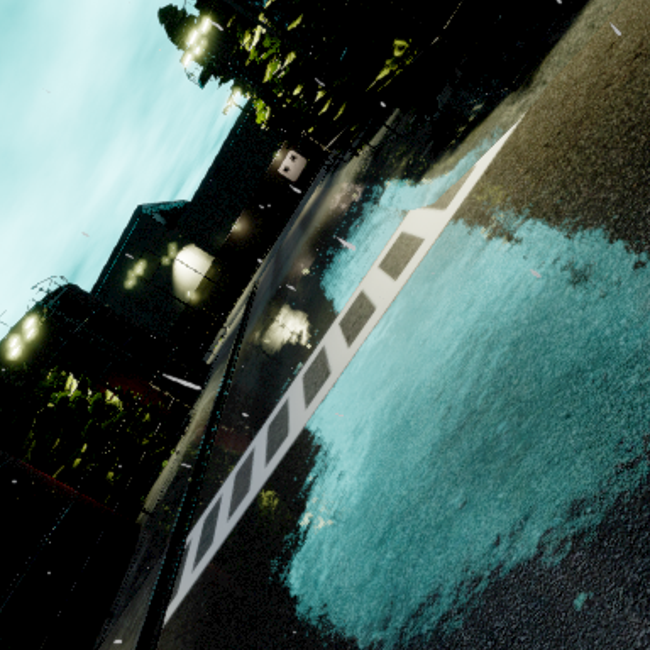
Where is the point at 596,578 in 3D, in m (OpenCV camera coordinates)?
(1.40, 1.32, 2.94)

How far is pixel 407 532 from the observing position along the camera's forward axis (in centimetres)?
471

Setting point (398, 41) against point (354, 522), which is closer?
point (354, 522)

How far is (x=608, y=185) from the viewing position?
5.13m

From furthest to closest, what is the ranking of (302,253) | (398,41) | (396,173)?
(302,253) > (396,173) > (398,41)

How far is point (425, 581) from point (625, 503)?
5.47 feet

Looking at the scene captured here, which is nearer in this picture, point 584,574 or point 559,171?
point 584,574

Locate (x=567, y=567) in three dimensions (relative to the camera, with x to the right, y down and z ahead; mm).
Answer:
(1337, 1357, 3125)

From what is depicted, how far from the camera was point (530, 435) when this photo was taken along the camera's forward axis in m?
4.05

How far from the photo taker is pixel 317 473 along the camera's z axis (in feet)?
24.6

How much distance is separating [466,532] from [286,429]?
258 inches

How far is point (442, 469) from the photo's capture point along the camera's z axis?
4795mm

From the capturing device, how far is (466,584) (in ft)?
12.2

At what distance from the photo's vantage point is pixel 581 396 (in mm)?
3836

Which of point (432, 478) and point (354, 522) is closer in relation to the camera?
point (432, 478)

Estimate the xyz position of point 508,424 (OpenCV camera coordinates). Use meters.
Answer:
(1.41, 0.78, 4.36)

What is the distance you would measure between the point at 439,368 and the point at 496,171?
354cm

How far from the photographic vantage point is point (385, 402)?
6.81 meters

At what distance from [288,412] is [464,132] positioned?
20.8 ft

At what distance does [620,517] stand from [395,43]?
964cm

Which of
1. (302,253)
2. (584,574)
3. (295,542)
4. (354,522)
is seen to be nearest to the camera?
(584,574)

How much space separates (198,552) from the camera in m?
11.0

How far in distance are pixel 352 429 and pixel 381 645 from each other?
130 inches
